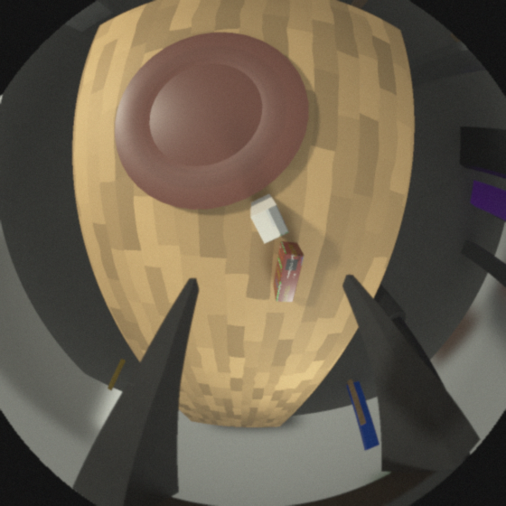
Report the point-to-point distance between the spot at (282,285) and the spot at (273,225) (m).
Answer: About 0.097 m.
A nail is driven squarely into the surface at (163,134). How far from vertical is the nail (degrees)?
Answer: About 0°.
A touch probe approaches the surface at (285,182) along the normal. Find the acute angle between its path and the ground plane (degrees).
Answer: About 90°.
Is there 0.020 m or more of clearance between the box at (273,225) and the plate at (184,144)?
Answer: No.
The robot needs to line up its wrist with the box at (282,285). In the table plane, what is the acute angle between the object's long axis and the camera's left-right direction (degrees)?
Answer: About 85°.
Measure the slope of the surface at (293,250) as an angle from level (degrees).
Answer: About 88°.
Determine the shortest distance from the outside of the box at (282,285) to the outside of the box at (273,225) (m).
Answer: About 0.036 m.
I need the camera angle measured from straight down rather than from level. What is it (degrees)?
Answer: About 26°.
